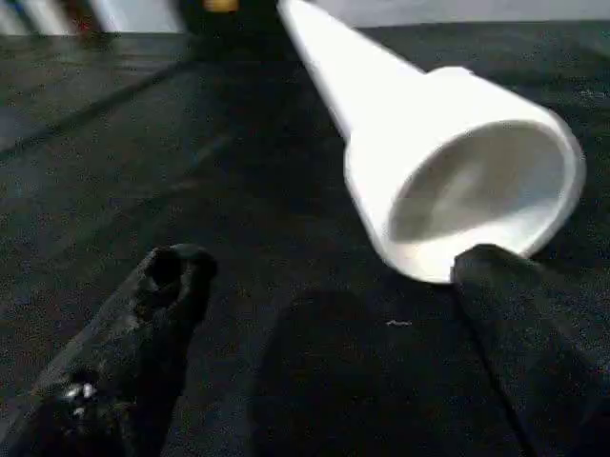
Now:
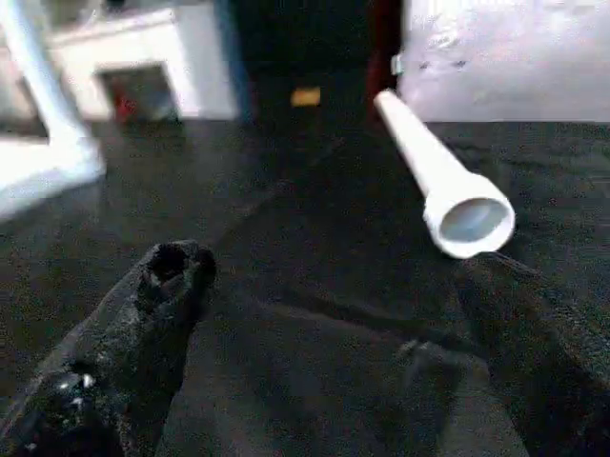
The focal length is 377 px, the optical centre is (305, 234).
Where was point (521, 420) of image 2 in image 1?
on the gripper
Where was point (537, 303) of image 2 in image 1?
on the gripper
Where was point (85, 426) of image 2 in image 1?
on the gripper
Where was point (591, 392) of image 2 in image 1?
on the gripper
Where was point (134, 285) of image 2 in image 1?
on the gripper
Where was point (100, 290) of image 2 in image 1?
out of view
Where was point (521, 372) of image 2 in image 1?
on the gripper
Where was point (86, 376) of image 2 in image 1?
on the gripper
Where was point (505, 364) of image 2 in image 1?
on the gripper
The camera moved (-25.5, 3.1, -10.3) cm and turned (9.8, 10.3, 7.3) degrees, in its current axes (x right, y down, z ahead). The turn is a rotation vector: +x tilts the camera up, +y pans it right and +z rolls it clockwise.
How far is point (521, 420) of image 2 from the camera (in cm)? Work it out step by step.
In image 1: it moves with the camera, so can't triangulate
Estimated depth ~ 7.3 cm
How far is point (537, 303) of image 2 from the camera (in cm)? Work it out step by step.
In image 1: it moves with the camera, so can't triangulate
Estimated depth ~ 7.0 cm
